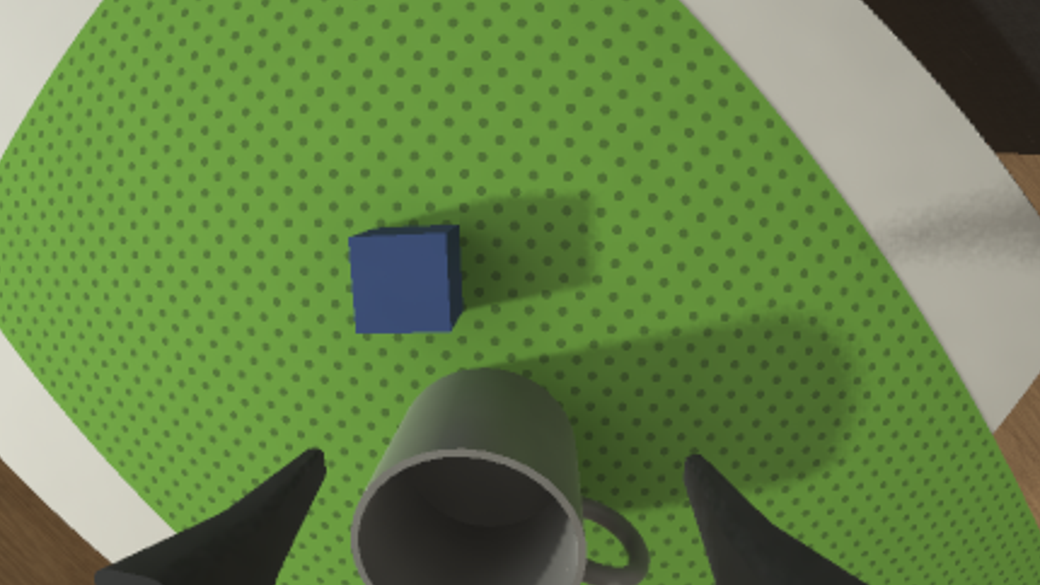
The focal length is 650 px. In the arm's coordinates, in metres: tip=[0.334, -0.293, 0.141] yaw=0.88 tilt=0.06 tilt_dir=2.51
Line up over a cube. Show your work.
Cube: pixel (407, 279)
Spot straight below the gripper: (521, 332)
Offset right in the picture ~ -0.045 m
Offset up in the picture ~ 0.032 m
Picture right, in the arm's axes = (cos(yaw), sin(yaw)) = (cos(0.88), sin(0.88)) = (0.637, 0.771)
Picture up, in the arm's axes = (-sin(yaw), cos(yaw)) = (-0.771, 0.637)
Move = offset right * picture right + offset up * picture up = -0.045 * (0.637, 0.771) + 0.032 * (-0.771, 0.637) = (-0.053, -0.014) m
Target = tip + move = (0.334, -0.293) + (-0.053, -0.014) = (0.281, -0.307) m
Length of the move = sqrt((-0.053)**2 + (-0.014)**2) = 0.055 m
Lined up before moving (within 0.02 m)? 0.055 >= 0.02, so no
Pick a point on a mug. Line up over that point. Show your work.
Mug: pixel (484, 516)
Spot straight below the gripper: (521, 332)
Offset right in the picture ~ -0.019 m
Offset up in the picture ~ -0.096 m
Picture right, in the arm's axes = (cos(yaw), sin(yaw)) = (cos(0.88), sin(0.88)) = (0.637, 0.771)
Picture up, in the arm's axes = (-sin(yaw), cos(yaw)) = (-0.771, 0.637)
Move = offset right * picture right + offset up * picture up = -0.019 * (0.637, 0.771) + (-0.096) * (-0.771, 0.637) = (0.062, -0.076) m
Target = tip + move = (0.334, -0.293) + (0.062, -0.076) = (0.396, -0.369) m
Length of the move = sqrt(0.062**2 + (-0.076)**2) = 0.098 m
Lined up before moving (within 0.02 m)? 0.098 >= 0.02, so no
